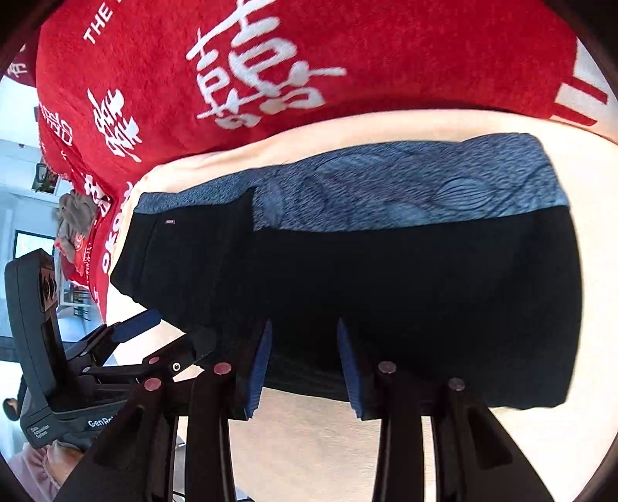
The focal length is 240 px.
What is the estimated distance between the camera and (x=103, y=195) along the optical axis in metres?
0.750

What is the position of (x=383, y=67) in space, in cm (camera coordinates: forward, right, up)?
(14.3, 6.7, 16.4)

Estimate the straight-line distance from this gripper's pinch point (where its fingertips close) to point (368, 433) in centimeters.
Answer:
11.4

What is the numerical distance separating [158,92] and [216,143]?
5.06 inches

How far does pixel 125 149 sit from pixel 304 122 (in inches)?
16.23

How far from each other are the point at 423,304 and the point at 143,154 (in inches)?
21.43

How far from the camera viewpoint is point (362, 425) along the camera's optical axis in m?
0.154

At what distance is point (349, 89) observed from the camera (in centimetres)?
18.0

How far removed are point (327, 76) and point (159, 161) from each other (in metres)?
0.411

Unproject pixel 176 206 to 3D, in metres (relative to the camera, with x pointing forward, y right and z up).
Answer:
(0.336, -0.204, 0.088)

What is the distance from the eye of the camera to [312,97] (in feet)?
0.661

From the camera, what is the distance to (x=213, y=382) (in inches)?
2.76

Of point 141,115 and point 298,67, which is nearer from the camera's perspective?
point 298,67

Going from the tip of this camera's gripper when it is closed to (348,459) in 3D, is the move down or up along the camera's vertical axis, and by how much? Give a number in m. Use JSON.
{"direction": "down", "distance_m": 0.133}

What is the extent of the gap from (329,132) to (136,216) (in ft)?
1.412

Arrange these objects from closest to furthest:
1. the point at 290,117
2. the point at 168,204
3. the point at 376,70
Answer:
1. the point at 376,70
2. the point at 290,117
3. the point at 168,204

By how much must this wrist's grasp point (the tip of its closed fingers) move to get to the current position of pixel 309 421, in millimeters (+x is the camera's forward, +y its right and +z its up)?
(52, 4, -108)

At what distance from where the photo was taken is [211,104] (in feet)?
0.758

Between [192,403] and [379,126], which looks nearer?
[192,403]

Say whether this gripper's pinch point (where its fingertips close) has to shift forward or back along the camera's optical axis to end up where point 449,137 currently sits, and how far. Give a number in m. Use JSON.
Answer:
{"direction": "forward", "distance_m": 0.033}

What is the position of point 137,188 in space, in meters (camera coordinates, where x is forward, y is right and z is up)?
(0.519, -0.458, 0.202)

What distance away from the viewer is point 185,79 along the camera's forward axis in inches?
7.69

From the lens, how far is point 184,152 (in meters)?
0.355

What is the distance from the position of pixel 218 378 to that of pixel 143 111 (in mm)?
402

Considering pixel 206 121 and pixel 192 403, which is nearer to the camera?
pixel 192 403

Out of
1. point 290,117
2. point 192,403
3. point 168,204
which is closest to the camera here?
point 192,403

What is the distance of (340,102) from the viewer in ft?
0.658
